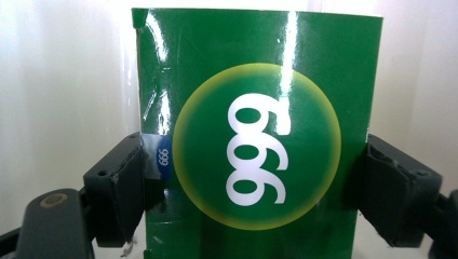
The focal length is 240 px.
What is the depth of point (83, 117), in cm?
17.8
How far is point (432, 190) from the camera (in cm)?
6.4
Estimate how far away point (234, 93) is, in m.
0.071
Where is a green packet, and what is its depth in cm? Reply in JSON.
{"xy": [256, 78], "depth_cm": 7.1}
